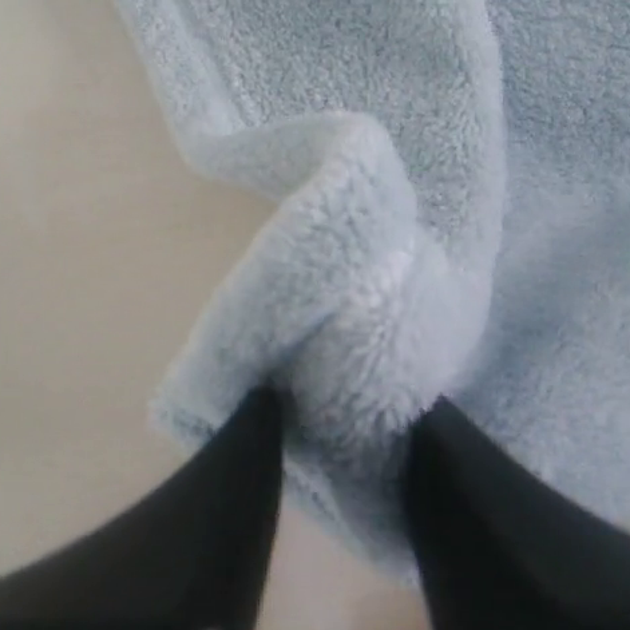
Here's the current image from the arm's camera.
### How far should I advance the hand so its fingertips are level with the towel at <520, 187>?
94 mm

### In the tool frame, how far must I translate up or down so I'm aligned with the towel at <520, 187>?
32 mm up

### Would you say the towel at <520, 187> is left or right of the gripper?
Right

